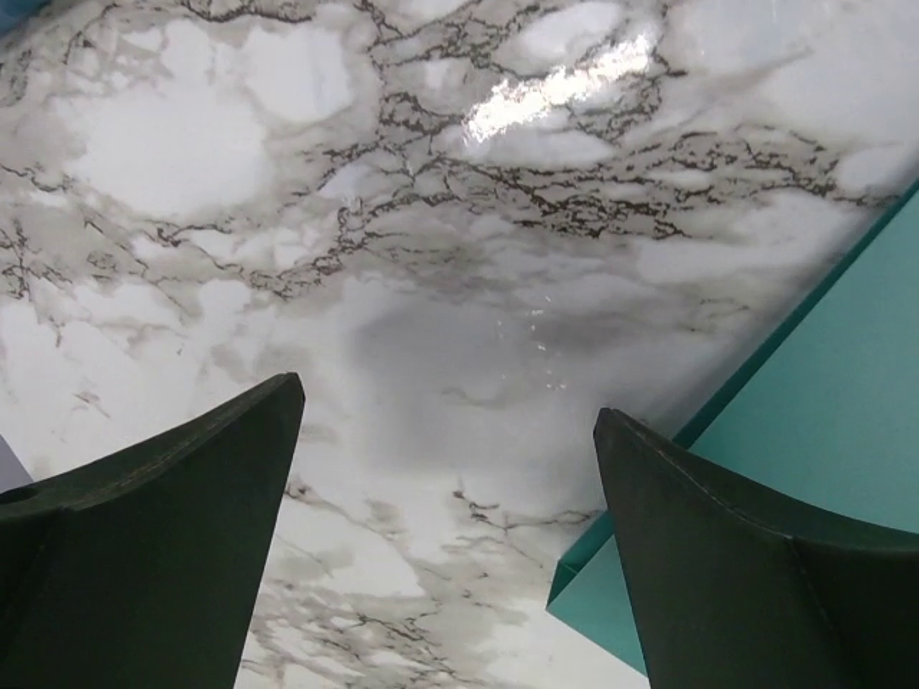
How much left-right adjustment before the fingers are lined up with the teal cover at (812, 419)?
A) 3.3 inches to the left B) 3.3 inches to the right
B
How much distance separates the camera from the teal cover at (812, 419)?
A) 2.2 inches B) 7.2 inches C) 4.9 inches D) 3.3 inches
C
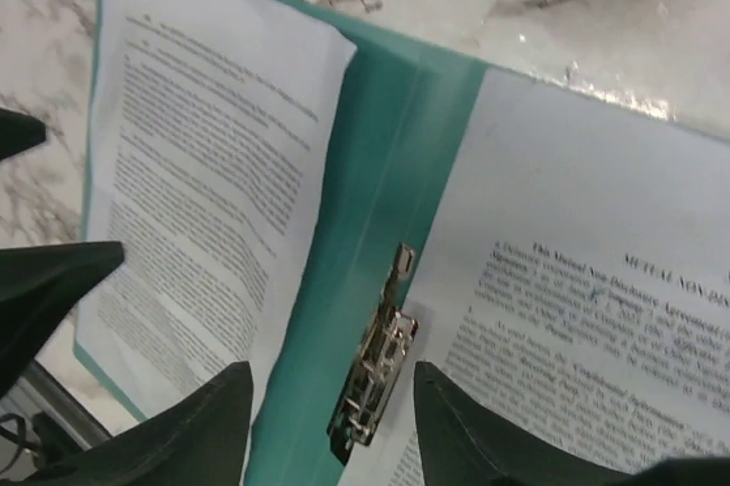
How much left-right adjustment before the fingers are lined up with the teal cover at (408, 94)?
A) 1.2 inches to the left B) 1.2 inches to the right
B
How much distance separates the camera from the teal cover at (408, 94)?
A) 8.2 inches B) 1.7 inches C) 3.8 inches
A
